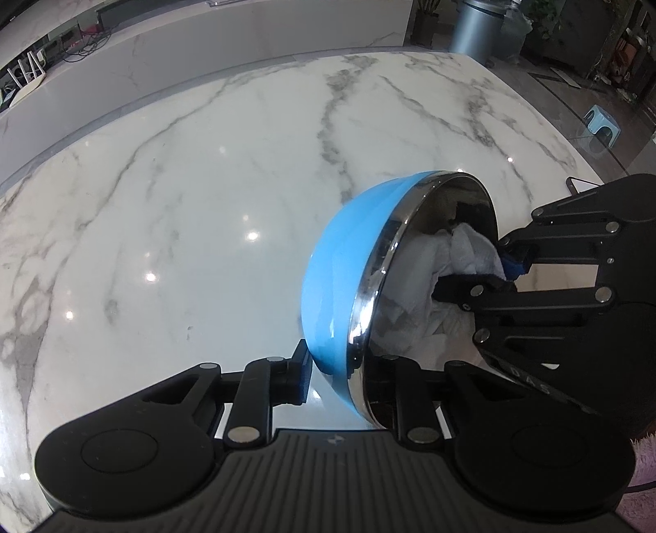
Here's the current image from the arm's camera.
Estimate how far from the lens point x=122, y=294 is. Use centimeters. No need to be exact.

I'd estimate 20 cm.

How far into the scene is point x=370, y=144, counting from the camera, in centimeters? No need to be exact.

I'd estimate 29 cm.

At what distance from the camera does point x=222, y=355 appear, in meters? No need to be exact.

The camera is 0.19 m from point x=222, y=355.

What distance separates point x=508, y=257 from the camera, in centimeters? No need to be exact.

About 14 cm.

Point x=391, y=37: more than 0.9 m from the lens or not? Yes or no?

yes

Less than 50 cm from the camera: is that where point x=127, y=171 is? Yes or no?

yes

